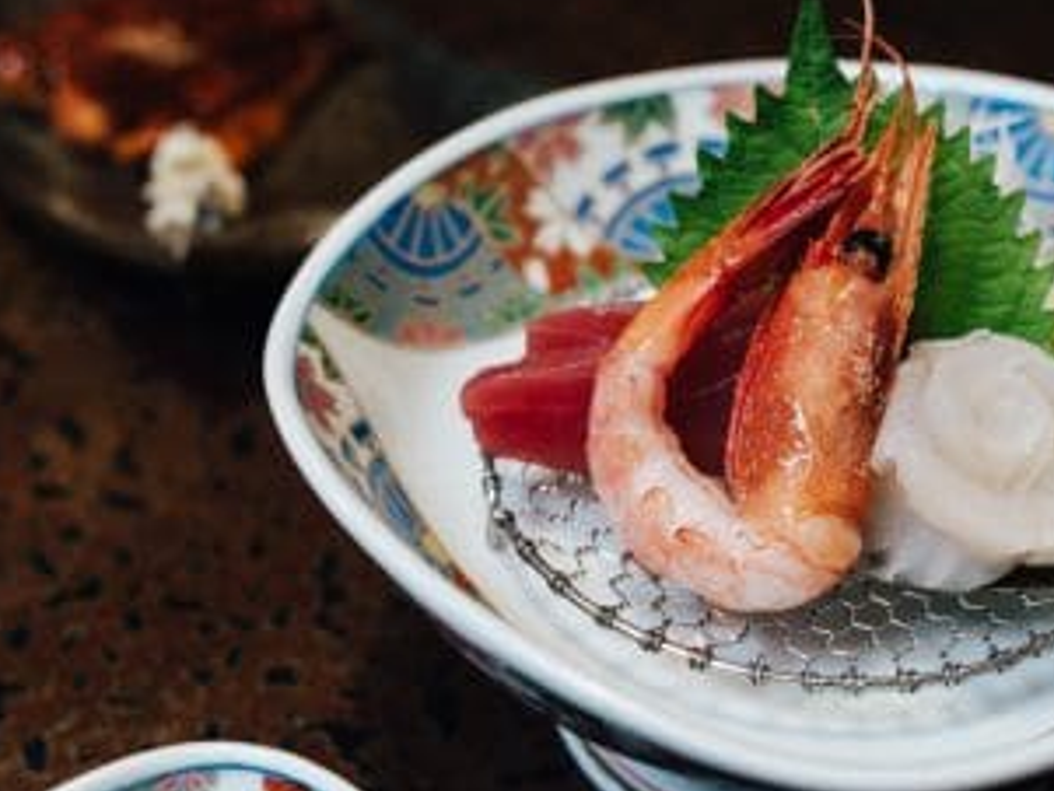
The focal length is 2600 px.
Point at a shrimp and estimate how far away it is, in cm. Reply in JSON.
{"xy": [779, 379], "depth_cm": 37.4}
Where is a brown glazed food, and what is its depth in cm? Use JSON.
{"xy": [162, 61], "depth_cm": 53.5}
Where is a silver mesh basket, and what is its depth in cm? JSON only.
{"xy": [821, 628], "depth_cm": 38.1}
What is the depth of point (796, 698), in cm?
37.3
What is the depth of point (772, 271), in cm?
39.1
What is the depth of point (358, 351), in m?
0.406
